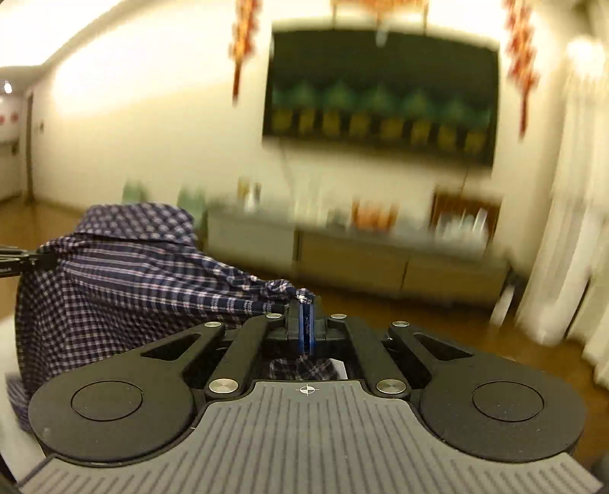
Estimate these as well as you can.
- What is the distance between the camera and the surface at (229,130)? Answer in a sentence.
- That's 1.81 meters.
- So how far away from us is the surface at (206,130) in this picture? Answer in a sentence.
- Its depth is about 1.86 meters.
- Guess how far the surface at (195,106) is from the lens. Tell me briefly.
- 1.83 meters from the camera.
- Straight-line distance, the surface at (229,130) to the surface at (367,17)? Answer in a sentence.
- That's roughly 1.21 meters.
